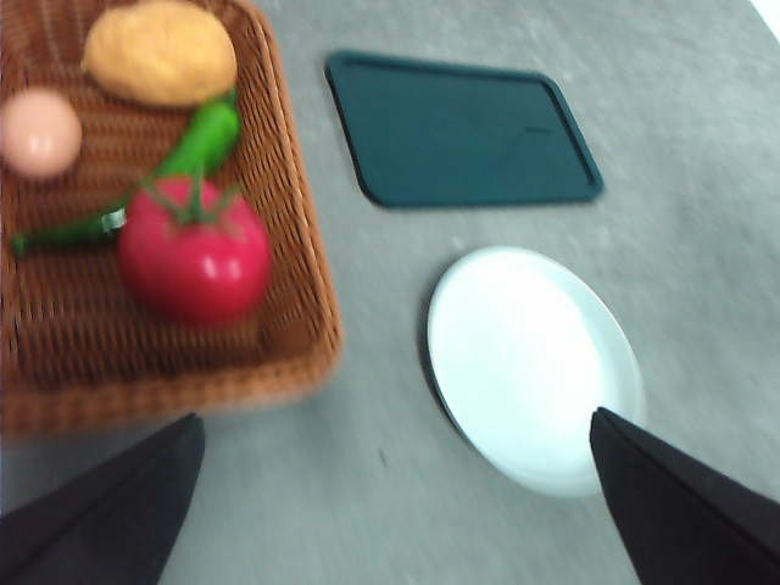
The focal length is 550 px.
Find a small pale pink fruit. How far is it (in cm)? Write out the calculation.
Position in the image: (40, 133)
Endpoints: (41, 88), (41, 179)
Size in the image = 179 - 88 = 91 px
Actual size: about 5.3 cm
Distance from the camera = focal length * actual size / size in the image = 550 * 5.3 / 91 = 32.0 cm
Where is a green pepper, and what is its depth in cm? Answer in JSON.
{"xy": [196, 146], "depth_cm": 35.1}
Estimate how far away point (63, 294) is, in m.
0.31
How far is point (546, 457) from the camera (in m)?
0.40
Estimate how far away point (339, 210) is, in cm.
42.6
